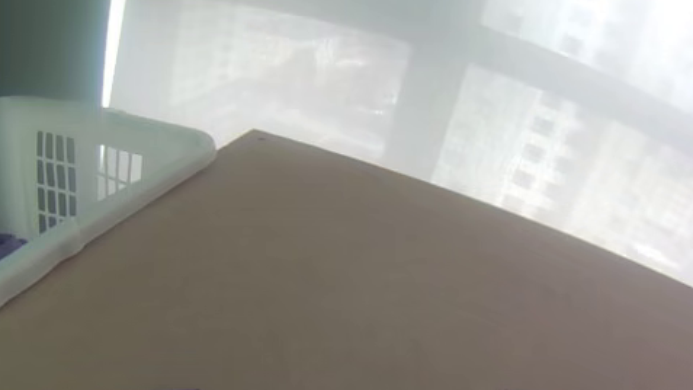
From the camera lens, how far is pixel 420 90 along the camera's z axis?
0.739 metres

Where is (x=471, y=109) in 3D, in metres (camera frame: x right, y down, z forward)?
(0.185, -0.131, 0.730)

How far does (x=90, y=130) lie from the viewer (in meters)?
0.559

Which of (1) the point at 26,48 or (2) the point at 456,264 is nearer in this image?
(2) the point at 456,264

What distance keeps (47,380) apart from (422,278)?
0.279 metres

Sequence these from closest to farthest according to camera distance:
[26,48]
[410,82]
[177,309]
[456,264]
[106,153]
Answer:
[177,309]
[456,264]
[106,153]
[410,82]
[26,48]

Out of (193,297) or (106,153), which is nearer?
(193,297)

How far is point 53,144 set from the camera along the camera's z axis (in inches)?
22.84

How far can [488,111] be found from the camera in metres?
0.725

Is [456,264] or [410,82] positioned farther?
[410,82]

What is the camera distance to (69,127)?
22.34 inches

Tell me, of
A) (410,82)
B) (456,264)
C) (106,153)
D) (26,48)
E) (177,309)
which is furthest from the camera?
(26,48)

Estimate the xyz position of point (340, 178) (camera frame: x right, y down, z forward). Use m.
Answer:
(-0.006, -0.018, 0.531)

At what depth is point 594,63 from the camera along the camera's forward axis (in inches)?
25.88

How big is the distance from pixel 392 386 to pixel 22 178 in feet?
1.985

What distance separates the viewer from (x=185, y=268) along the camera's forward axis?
333mm

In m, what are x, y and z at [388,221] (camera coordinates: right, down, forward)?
(0.039, 0.025, 0.463)

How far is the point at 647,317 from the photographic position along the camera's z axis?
16.46 inches

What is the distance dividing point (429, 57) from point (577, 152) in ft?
0.865

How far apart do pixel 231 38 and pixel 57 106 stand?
31.1 centimetres

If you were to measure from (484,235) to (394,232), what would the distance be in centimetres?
10.3

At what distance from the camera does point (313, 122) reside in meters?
0.799

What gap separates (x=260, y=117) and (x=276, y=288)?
0.527 meters
